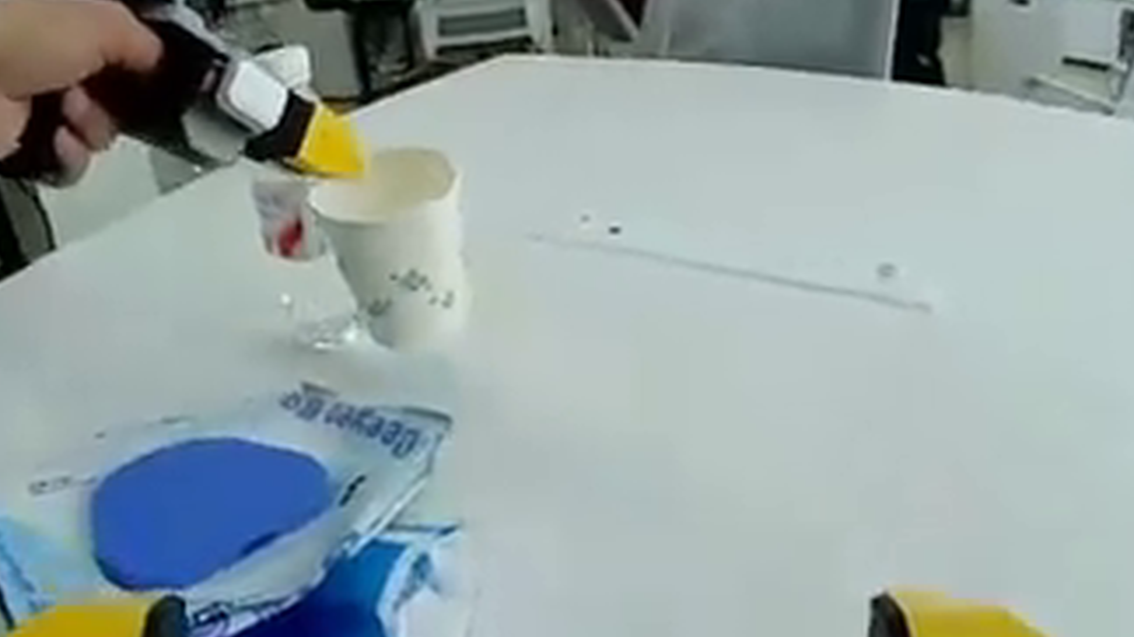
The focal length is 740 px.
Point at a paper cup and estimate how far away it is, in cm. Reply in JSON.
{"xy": [390, 225], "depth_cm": 32.9}
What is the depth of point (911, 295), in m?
0.425
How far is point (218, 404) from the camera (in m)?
0.405
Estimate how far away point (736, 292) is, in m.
0.456
